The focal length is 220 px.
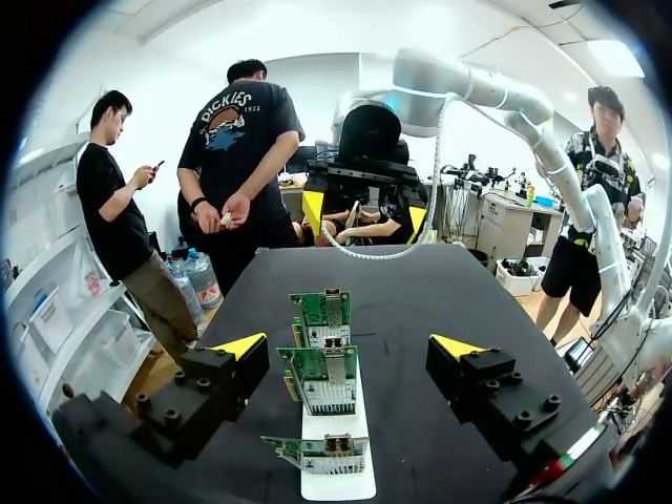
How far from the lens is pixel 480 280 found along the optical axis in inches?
19.37

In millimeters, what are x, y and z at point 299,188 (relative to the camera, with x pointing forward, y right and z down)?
(2188, -489, -712)

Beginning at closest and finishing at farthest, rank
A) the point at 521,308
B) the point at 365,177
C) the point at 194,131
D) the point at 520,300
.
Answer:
the point at 365,177, the point at 521,308, the point at 194,131, the point at 520,300

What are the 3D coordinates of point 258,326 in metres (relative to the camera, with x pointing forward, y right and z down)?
(0.384, -0.168, 0.132)

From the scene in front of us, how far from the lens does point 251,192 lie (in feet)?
2.031

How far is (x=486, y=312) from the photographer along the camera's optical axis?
0.389m

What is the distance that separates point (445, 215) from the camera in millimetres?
2445

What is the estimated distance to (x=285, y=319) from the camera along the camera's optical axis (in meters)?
0.404

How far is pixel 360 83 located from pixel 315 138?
3.223 ft

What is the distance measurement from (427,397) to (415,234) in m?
0.224

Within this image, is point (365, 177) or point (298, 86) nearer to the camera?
point (365, 177)

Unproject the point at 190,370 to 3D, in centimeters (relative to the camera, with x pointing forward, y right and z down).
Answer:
(5.7, -5.7, 4.1)

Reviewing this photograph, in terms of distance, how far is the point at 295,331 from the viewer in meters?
0.247

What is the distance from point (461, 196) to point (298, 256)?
232.6 centimetres

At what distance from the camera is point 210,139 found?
624mm

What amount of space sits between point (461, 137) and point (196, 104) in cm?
344.3

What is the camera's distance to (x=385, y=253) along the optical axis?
641mm

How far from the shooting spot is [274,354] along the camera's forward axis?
0.325 metres

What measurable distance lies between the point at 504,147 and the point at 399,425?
355.5cm

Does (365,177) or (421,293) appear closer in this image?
(365,177)

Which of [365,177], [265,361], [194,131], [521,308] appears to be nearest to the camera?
[265,361]

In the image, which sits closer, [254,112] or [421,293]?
[421,293]

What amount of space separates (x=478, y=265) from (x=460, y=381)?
0.601 metres
